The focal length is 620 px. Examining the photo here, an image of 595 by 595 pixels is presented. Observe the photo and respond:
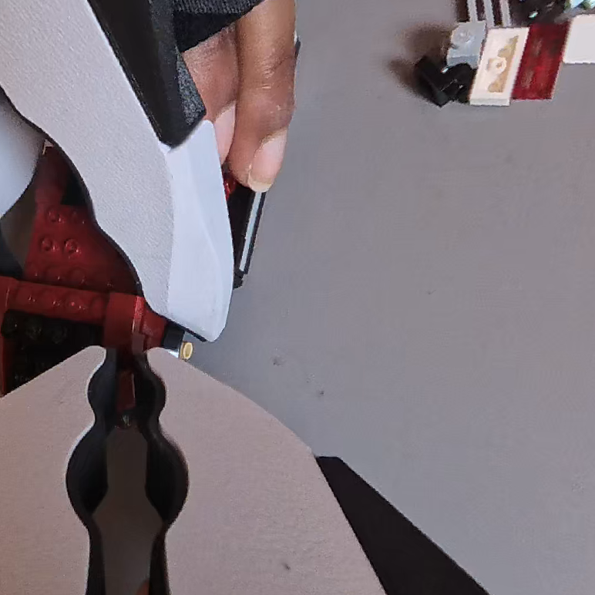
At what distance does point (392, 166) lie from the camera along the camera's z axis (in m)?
0.174

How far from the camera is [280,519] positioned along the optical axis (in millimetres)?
83

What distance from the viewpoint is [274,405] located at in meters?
0.166

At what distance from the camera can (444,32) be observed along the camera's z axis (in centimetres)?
17.8

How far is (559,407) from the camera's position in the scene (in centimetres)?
15.2

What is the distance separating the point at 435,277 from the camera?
6.48 inches

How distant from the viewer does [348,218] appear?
0.568 feet
